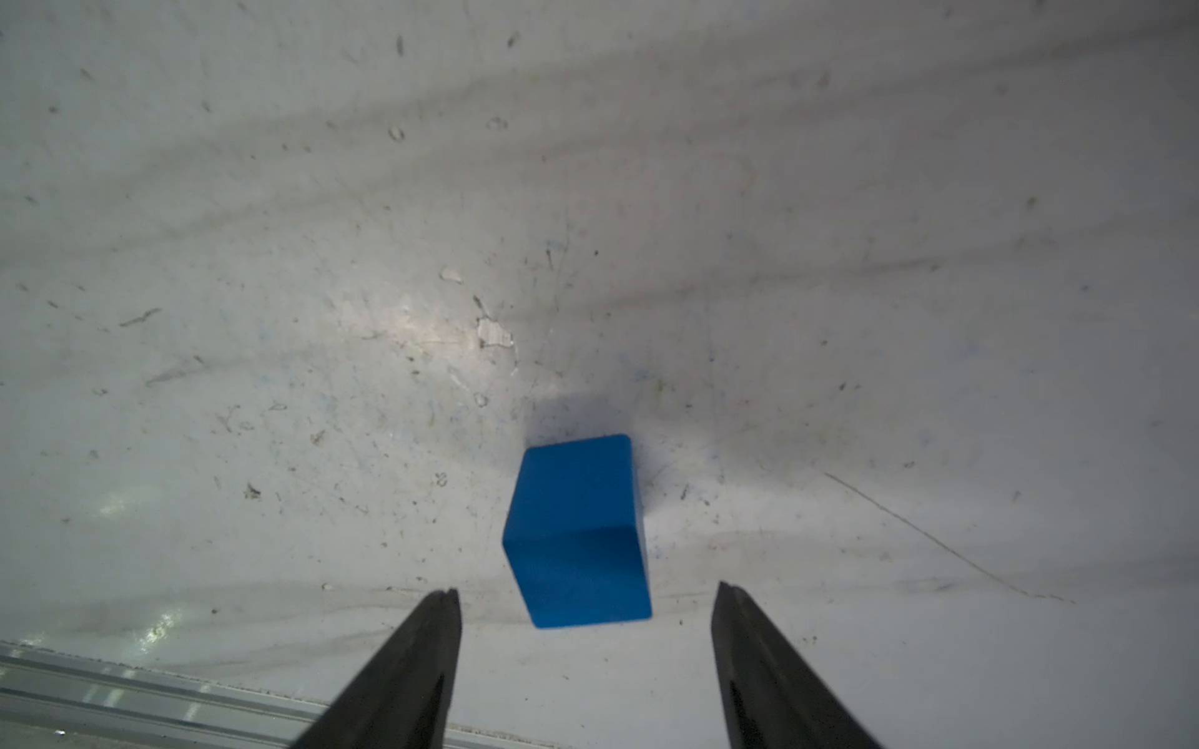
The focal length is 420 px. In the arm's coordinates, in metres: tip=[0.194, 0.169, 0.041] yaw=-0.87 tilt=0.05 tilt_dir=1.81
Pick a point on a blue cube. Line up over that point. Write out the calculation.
Blue cube: pixel (572, 532)
Where the gripper would land: (592, 605)
Gap right in the image ≈ -0.005 m
Gap up in the image ≈ 0.020 m
Image right, in the arm's axes = (cos(yaw), sin(yaw)) = (cos(-0.87), sin(-0.87)) = (0.645, -0.764)
Image up, in the arm's axes = (-sin(yaw), cos(yaw)) = (0.764, 0.645)
Move = gap right × image right + gap up × image up = -0.005 × (0.645, -0.764) + 0.020 × (0.764, 0.645) = (0.012, 0.017) m
New position = tip + move = (0.194, 0.169) + (0.012, 0.017) = (0.206, 0.186) m
Distance to move = √(0.012² + 0.017²) = 0.021 m
Lined up already (within 0.02 m)? 0.021 ≥ 0.02, so no
